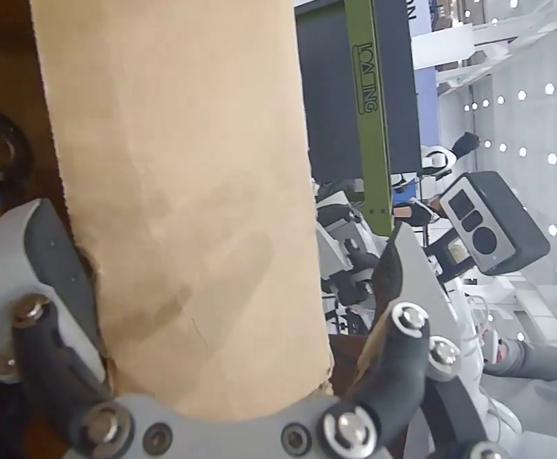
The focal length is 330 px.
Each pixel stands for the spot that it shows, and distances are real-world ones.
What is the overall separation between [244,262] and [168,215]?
0.045 m

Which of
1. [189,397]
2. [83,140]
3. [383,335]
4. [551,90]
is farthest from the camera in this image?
[551,90]

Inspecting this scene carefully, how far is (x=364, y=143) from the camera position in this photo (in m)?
0.801

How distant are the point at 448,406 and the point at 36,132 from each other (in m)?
0.233

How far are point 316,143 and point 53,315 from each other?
4.047 ft

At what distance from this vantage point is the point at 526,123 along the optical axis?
19.282ft

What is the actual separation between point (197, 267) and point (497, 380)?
1.053 meters

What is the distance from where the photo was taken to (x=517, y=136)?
613.4 centimetres

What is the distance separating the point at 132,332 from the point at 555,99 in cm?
701.8

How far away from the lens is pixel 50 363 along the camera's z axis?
0.210ft

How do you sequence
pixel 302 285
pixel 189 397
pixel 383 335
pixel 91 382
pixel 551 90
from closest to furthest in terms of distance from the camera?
pixel 91 382 < pixel 383 335 < pixel 189 397 < pixel 302 285 < pixel 551 90

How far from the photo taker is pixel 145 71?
119mm

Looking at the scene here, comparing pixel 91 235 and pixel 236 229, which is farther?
pixel 236 229

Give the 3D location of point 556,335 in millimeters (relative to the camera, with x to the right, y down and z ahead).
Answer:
(4069, 1555, 5183)

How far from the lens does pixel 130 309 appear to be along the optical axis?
0.428 ft

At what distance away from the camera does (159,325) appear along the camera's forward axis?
137mm

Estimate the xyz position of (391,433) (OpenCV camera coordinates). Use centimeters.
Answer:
(2.2, 4.0, 6.8)

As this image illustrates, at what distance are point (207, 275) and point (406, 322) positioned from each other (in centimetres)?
8.5

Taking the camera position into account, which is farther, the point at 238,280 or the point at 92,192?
the point at 238,280

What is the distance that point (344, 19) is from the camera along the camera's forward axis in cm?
104.9

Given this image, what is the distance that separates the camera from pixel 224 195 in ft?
0.486

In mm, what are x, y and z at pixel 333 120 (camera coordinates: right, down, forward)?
(198, -390, 1185)

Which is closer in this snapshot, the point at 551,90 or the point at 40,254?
the point at 40,254
